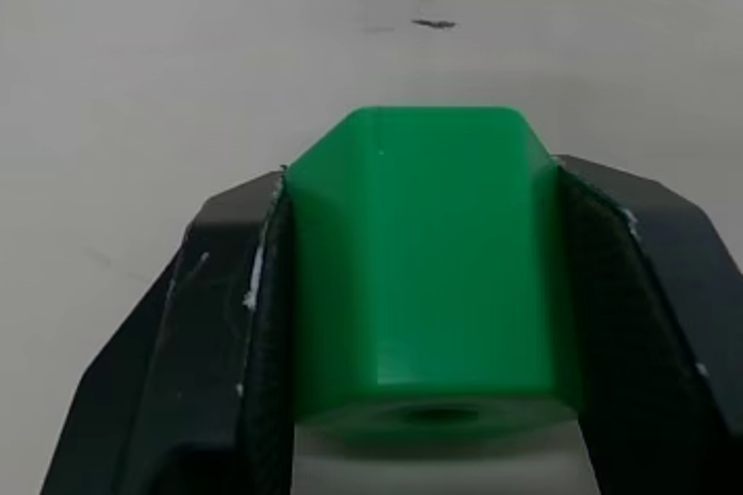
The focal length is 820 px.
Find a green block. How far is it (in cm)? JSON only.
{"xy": [428, 274], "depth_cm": 7.5}
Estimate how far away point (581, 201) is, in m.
0.081
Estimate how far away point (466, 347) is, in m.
0.072
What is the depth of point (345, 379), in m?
0.072
